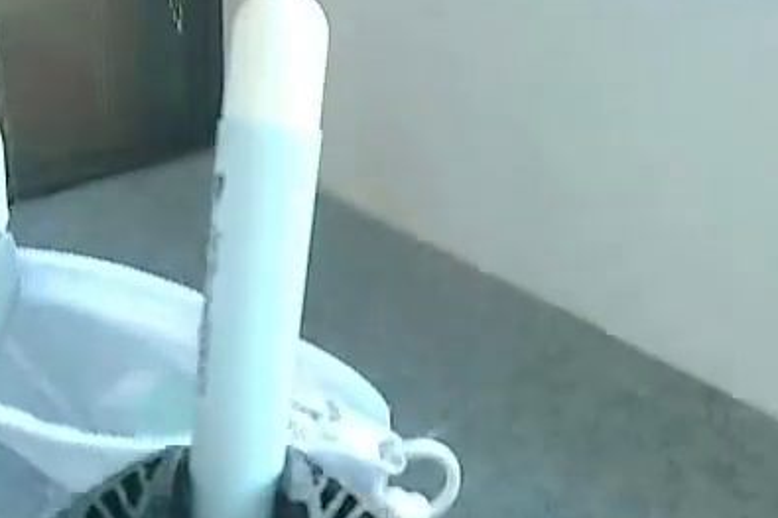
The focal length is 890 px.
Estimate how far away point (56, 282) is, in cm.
22.9
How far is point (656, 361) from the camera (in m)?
0.54
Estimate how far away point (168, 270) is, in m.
0.61
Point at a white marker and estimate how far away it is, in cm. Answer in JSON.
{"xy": [257, 284], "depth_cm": 11.4}
